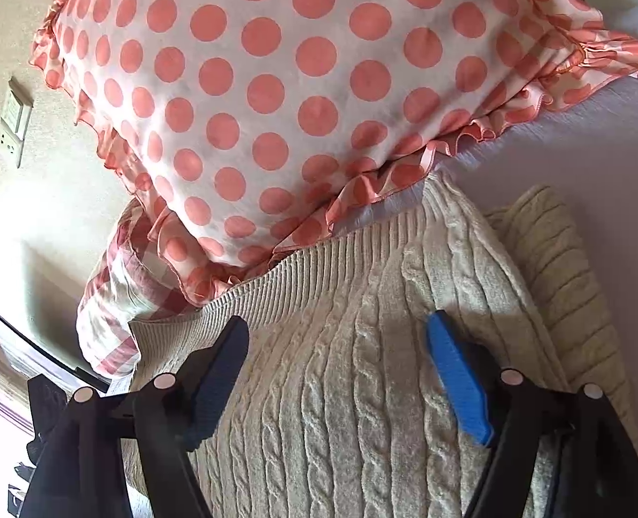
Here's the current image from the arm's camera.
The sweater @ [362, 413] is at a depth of 0.11 m.
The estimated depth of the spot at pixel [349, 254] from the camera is 0.20 m.
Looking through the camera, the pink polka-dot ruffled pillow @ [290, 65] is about 0.18 m away.
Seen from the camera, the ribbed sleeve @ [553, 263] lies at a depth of 0.10 m.
